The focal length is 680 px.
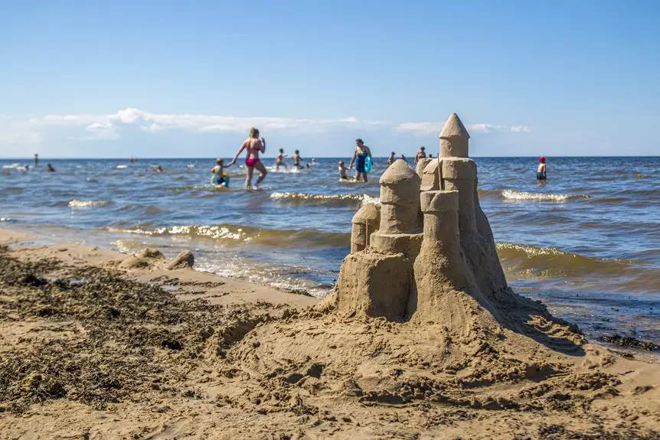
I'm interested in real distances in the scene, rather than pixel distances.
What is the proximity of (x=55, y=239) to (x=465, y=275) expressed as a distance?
9.52 meters

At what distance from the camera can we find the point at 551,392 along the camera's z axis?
4.13 metres

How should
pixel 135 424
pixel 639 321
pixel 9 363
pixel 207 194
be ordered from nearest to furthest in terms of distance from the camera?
pixel 135 424 < pixel 9 363 < pixel 639 321 < pixel 207 194

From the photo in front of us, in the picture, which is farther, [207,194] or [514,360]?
[207,194]

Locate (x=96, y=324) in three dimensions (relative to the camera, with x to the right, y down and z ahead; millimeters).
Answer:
(-2044, 917, 5980)

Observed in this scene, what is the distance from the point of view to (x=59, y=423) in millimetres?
3844

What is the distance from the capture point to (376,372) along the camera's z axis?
422 cm

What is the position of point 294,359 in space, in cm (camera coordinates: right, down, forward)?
(-24, 94, 459)

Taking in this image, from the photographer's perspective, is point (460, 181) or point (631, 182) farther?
point (631, 182)

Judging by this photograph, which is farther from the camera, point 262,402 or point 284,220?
point 284,220

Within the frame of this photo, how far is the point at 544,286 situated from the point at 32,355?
5.65 m

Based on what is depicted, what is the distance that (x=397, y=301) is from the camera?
481 cm

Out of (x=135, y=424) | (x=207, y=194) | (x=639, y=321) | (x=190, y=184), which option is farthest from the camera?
(x=190, y=184)

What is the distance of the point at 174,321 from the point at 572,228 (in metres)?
8.57

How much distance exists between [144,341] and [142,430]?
5.98 feet

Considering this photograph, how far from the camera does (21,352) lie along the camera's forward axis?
508 centimetres

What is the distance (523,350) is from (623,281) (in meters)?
4.33

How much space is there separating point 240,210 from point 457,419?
538 inches

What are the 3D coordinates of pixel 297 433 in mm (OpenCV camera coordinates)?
(-174, 1140, 3652)

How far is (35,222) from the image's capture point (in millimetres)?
15797

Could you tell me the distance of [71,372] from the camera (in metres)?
4.66

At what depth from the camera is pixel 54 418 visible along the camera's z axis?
3918 millimetres

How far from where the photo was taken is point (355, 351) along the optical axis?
4438 millimetres
